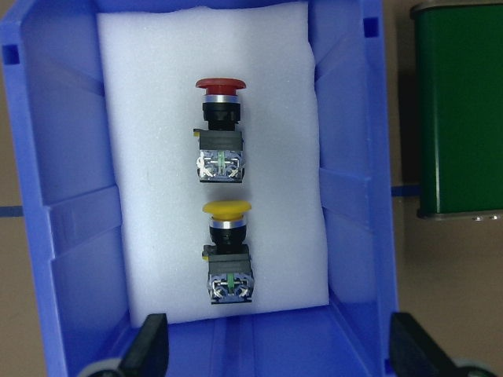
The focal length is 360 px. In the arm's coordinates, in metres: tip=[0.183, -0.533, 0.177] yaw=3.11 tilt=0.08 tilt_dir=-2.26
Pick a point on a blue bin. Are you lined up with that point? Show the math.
Blue bin: at (338, 338)
Where the gripper would land: (261, 247)
Error right in the image ~ 0.055 m
Error up in the image ~ -0.061 m
Image right, in the arm's axes = (cos(yaw), sin(yaw)) = (cos(3.11), sin(3.11)) = (-1.000, 0.032)
Image up, in the arm's axes = (-sin(yaw), cos(yaw)) = (-0.032, -1.000)
Move = error right * image right + error up * image up = 0.055 * (-1.000, 0.032) + (-0.061) * (-0.032, -1.000) = (-0.053, 0.063) m
Goal = tip + move = (0.183, -0.533) + (-0.053, 0.063) = (0.130, -0.470) m
Length of the move = sqrt((-0.053)**2 + 0.063**2) = 0.082 m
Lined up (within 0.02 m)? 0.082 >= 0.02, so no
